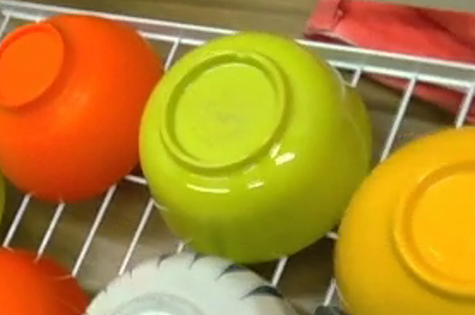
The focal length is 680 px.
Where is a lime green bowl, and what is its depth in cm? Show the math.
Pixel: (254, 141)
Edge pixels: (182, 238), (319, 60)
Span in pixels = √((319 - 182)² + (238 - 60)²) = 225 px
Actual span ≈ 10.1 cm
Distance from the camera = focal length × actual span / span in pixels = 680 × 10.1 / 225 = 30.5 cm
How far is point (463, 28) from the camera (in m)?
0.31
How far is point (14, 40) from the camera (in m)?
0.36
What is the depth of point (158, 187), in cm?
31.2
